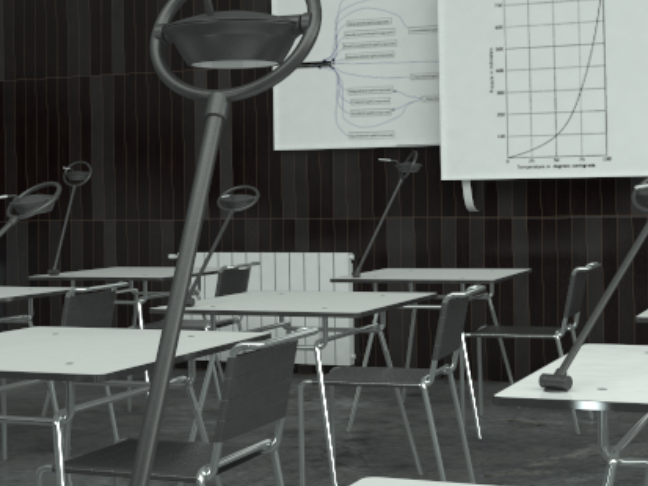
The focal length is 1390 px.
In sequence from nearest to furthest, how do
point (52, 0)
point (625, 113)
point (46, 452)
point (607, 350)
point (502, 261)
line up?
point (607, 350)
point (46, 452)
point (625, 113)
point (502, 261)
point (52, 0)

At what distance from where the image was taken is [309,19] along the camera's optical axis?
111cm

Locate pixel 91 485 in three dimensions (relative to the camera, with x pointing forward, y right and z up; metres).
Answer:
(4.87, -0.81, -0.85)

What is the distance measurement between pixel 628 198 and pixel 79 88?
3.29 metres

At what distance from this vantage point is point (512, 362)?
7.49m

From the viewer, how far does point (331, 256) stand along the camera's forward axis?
25.3 ft

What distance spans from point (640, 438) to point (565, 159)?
1.81 m

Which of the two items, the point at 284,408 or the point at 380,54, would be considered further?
the point at 380,54

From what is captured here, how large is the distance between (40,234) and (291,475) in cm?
388

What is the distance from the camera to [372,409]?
6.57 metres

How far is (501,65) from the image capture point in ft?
23.7

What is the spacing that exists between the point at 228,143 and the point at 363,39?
997mm

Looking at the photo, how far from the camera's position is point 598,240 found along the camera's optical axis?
7306mm

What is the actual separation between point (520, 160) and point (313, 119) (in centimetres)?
124

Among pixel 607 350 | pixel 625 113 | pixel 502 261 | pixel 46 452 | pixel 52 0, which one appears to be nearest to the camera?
pixel 607 350

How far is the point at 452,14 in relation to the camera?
731 cm

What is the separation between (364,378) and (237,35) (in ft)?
11.5

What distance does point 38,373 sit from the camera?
276 centimetres

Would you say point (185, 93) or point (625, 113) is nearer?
point (185, 93)

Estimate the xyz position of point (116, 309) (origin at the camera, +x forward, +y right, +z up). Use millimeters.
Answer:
(8281, -1240, -399)

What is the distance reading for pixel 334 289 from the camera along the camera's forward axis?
7719mm

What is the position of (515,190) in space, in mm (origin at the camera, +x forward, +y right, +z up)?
(7443, 1008, 281)

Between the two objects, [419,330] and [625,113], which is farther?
[419,330]
